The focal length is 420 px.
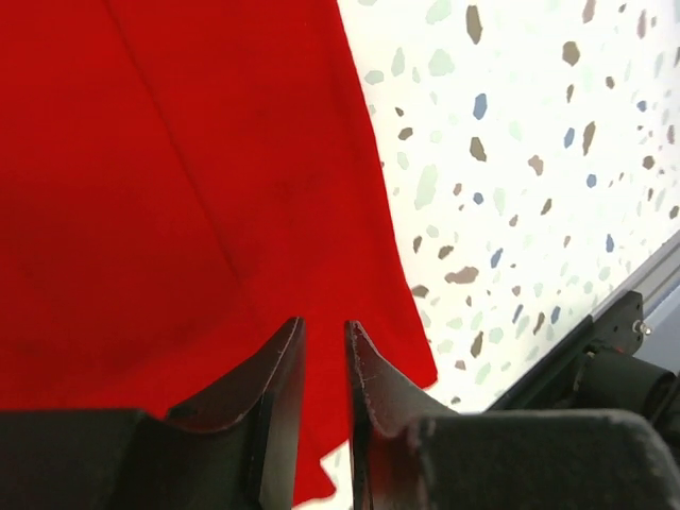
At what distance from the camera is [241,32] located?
0.165 meters

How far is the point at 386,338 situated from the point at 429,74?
152mm

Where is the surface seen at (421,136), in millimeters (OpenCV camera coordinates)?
(42, -69, 234)

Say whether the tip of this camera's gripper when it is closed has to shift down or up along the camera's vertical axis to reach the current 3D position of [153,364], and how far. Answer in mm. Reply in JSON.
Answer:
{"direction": "down", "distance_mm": 23}

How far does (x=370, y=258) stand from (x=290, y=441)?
13.8cm

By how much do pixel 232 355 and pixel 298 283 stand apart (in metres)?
0.047

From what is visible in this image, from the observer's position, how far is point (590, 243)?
1.163ft

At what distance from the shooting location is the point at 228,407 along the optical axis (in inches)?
2.90

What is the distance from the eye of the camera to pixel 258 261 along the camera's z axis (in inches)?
7.60

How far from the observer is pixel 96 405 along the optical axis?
6.68 inches

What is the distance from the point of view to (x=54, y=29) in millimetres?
134

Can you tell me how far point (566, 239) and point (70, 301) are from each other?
336 millimetres

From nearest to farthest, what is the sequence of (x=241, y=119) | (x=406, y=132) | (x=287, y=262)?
(x=241, y=119)
(x=287, y=262)
(x=406, y=132)

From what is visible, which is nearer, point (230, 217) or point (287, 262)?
point (230, 217)

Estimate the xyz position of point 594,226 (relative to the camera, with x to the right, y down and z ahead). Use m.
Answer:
(0.212, -0.027, 0.352)

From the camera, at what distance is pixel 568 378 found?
0.358m

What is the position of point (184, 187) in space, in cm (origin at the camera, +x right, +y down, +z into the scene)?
(-6.6, -2.9, 16.8)

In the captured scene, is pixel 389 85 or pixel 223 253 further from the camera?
pixel 389 85

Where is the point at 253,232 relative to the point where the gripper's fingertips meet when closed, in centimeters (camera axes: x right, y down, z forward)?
(-3.4, -3.6, 4.0)

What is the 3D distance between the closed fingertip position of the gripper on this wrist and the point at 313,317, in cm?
7.1

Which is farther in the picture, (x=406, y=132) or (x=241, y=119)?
(x=406, y=132)

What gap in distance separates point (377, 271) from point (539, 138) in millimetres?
159

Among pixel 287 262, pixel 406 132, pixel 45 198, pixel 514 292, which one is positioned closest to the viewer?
pixel 45 198

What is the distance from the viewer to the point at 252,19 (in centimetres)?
16.7

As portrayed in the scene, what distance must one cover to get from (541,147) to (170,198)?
25.0cm

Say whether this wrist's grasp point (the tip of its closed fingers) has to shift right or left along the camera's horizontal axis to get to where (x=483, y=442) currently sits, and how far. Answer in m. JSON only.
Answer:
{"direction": "right", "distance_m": 0.019}

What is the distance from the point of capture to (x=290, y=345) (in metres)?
0.113
